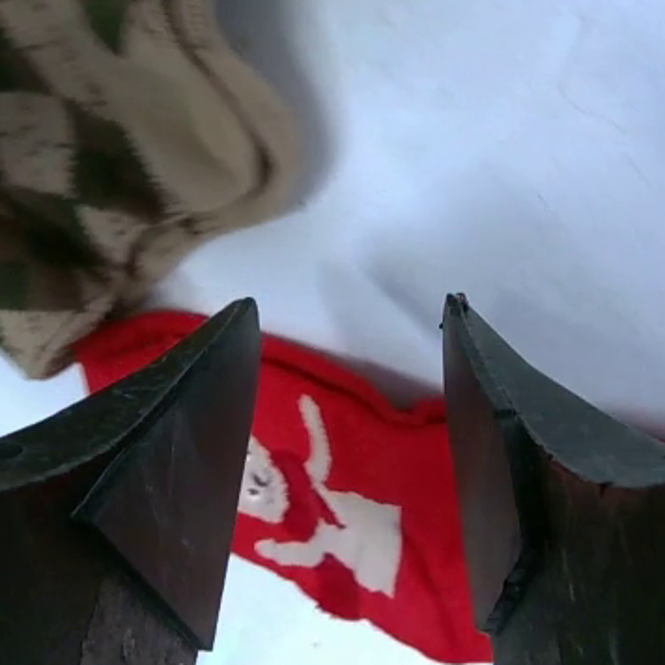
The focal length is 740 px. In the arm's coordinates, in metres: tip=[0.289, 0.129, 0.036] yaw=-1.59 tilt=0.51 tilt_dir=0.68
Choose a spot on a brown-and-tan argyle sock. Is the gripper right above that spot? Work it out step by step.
Brown-and-tan argyle sock: at (94, 126)
Going straight down, the gripper lands at: (390, 255)
Offset right in the picture ≈ -0.069 m
Offset up in the picture ≈ 0.028 m
Picture right, in the arm's axes = (cos(yaw), sin(yaw)) = (cos(-1.59), sin(-1.59)) = (-0.019, -1.000)
Picture up, in the arm's axes = (-sin(yaw), cos(yaw)) = (1.000, -0.019)
Move = offset right × picture right + offset up × picture up = -0.069 × (-0.019, -1.000) + 0.028 × (1.000, -0.019) = (0.029, 0.068) m
Goal = tip + move = (0.289, 0.129) + (0.029, 0.068) = (0.318, 0.197) m
Length of the move = √(0.029² + 0.068²) = 0.074 m
Lined up (within 0.02 m)? 0.074 ≥ 0.02, so no
